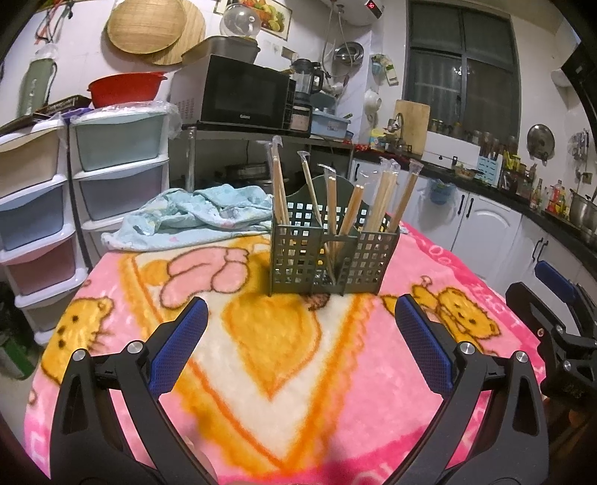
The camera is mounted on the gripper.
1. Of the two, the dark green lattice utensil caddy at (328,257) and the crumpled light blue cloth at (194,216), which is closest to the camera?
The dark green lattice utensil caddy.
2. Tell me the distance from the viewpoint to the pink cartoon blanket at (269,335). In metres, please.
0.250 metres.
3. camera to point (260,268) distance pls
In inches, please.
14.7 inches.
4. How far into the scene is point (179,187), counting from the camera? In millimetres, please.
916 millimetres.
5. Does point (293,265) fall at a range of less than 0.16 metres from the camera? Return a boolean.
False
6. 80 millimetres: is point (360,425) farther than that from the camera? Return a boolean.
True
